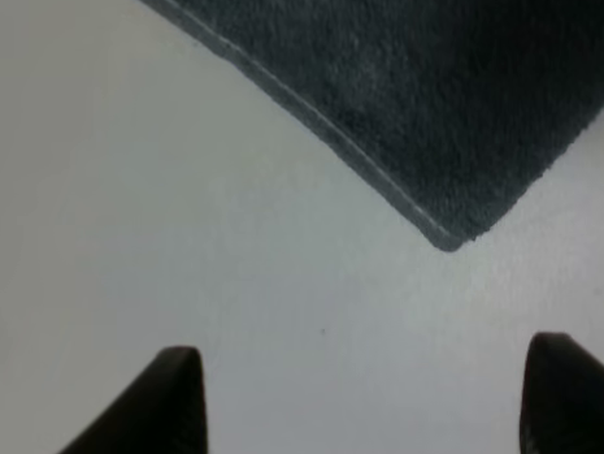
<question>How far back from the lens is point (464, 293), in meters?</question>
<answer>0.148m.</answer>
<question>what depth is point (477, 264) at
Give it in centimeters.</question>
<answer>14.5cm.</answer>
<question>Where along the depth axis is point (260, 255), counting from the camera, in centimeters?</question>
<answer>16.1cm.</answer>
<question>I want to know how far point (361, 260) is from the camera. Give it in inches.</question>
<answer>6.0in.</answer>
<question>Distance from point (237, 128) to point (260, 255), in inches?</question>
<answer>1.0in.</answer>
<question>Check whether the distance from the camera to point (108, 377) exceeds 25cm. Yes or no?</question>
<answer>No.</answer>
